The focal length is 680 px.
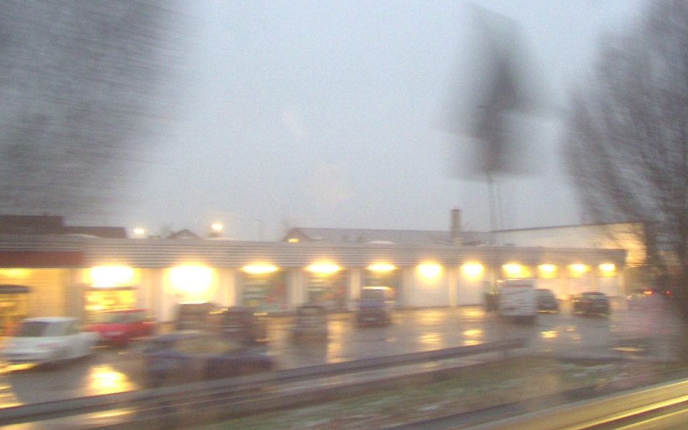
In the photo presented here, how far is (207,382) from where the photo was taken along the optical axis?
14357 millimetres

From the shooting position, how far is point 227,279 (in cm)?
4243

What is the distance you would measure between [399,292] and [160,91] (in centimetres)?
4582

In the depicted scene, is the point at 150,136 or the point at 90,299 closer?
the point at 150,136

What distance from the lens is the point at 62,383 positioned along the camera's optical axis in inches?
726

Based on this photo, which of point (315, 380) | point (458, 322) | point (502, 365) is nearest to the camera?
point (315, 380)

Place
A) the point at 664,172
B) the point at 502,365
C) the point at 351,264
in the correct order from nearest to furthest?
the point at 664,172 → the point at 502,365 → the point at 351,264

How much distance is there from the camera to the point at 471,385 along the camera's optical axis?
60.9ft

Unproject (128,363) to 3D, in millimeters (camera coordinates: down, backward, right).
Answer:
(3291, -15563, -4955)

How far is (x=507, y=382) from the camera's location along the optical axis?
19.2 meters

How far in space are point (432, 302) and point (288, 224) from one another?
2995 centimetres

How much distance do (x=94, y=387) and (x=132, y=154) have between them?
1339 centimetres

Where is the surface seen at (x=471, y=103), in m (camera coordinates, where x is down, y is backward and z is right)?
(-0.75, -4.82, 0.90)

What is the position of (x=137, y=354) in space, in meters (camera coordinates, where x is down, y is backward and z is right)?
(3.12, -15.70, -4.79)

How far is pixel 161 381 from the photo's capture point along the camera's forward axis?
15.3m

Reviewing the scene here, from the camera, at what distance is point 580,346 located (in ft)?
80.9

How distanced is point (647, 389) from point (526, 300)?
18402 mm

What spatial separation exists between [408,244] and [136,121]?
45.9m

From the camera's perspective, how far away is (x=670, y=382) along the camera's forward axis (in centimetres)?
1839

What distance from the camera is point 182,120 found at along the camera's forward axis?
6064 millimetres

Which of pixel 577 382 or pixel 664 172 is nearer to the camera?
pixel 664 172

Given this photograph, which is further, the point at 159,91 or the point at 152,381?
the point at 152,381

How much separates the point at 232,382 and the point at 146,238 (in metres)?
25.8
